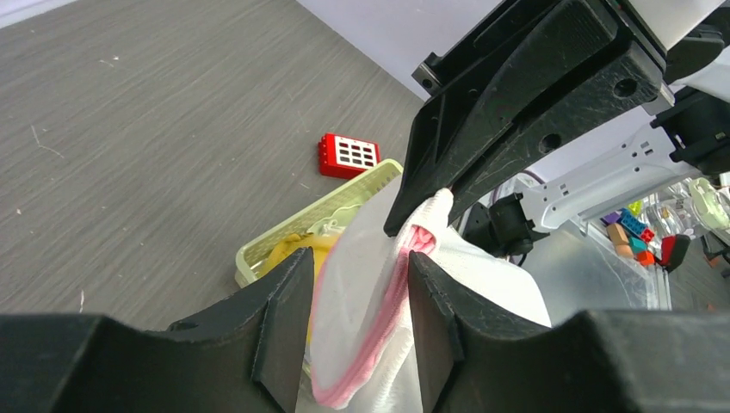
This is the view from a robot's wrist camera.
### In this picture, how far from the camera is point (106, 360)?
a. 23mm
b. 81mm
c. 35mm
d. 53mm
c.

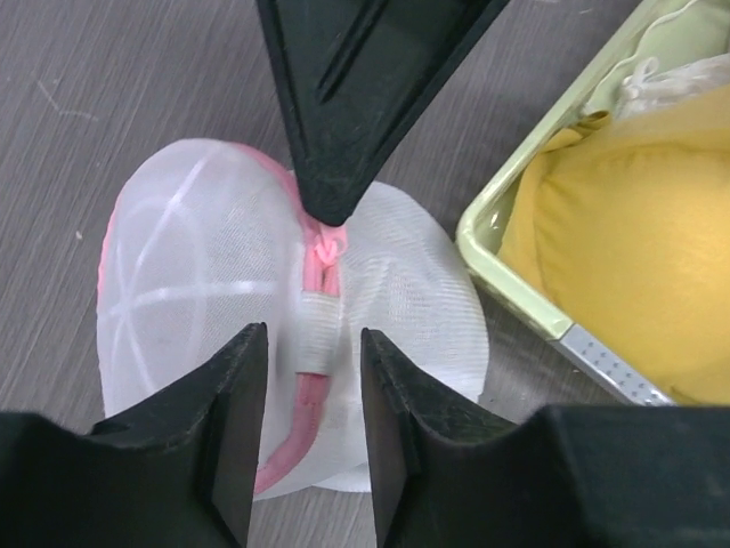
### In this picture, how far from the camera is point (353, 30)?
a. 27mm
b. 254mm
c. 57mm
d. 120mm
d.

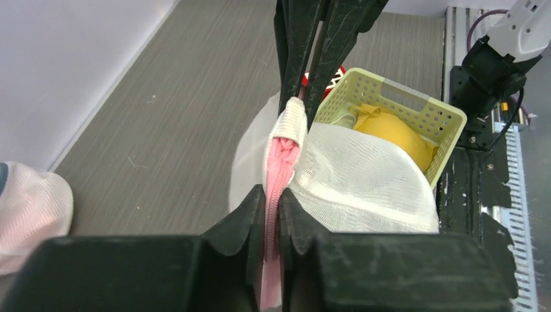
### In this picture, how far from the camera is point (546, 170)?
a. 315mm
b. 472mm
b.

